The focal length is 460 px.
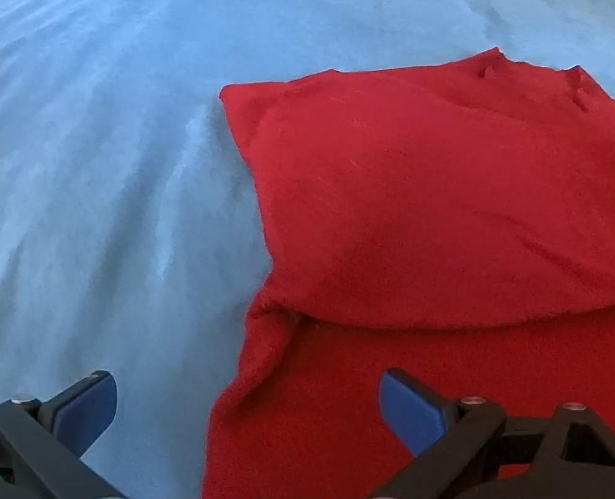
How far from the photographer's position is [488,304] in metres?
0.179

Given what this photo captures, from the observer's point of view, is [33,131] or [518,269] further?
[33,131]

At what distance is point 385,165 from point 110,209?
0.428 ft

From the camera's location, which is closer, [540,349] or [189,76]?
[540,349]

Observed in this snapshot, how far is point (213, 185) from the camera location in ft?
0.707

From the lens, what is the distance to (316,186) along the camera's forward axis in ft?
0.670

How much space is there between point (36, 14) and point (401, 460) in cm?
43.5

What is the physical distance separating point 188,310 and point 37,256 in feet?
0.252

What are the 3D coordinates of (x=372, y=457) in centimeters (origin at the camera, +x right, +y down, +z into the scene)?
(2.3, 6.9, 14.5)

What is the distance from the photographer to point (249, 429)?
0.480 ft

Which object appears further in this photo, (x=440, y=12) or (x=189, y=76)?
(x=440, y=12)

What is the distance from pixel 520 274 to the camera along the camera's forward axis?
0.189 meters

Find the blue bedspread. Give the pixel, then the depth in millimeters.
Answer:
(36, 121), 238 millimeters

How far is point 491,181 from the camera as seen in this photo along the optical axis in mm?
220

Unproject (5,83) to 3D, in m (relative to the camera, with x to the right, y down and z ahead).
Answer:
(-0.207, -0.121, 0.259)

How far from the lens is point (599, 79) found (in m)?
0.340

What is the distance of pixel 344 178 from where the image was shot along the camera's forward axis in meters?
0.208

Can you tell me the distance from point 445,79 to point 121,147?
0.206 metres
